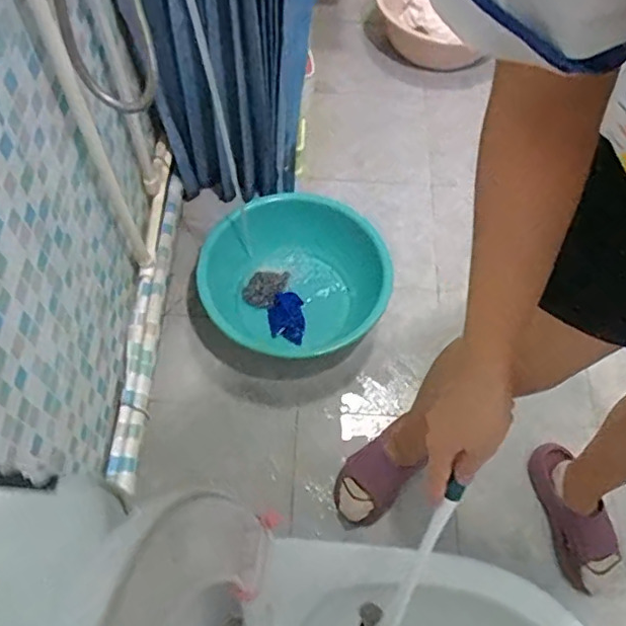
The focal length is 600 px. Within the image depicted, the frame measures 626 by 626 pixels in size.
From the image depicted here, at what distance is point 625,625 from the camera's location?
3.447 ft

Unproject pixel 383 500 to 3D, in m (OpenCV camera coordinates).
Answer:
(0.128, 0.341, 1.086)

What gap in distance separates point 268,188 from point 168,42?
1.216 ft

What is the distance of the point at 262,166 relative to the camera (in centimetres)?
130.3

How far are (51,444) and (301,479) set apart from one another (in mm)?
483

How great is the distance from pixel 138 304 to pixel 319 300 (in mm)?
388

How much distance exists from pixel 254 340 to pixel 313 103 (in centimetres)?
67.2

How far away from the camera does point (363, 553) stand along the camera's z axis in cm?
71.2

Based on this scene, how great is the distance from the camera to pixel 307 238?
1.330m

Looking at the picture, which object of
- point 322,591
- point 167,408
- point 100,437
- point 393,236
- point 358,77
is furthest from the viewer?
point 358,77

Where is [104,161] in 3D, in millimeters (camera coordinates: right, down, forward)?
(-353, -256, 1012)

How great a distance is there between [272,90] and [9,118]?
0.581m

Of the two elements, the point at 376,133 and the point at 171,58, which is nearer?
the point at 171,58

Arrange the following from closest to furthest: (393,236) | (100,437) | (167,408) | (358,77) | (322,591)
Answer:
(322,591) < (100,437) < (167,408) < (393,236) < (358,77)

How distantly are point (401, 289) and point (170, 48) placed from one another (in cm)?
68.5

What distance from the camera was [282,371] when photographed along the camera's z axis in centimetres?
127.0

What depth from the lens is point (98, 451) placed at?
103.3cm

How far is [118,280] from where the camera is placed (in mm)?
1117

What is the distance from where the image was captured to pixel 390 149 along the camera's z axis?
1.553 m

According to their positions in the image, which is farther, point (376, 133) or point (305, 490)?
point (376, 133)

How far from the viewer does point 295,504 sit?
1113mm

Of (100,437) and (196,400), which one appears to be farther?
(196,400)

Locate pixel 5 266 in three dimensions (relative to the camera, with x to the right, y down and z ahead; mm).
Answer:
(-361, -54, 697)
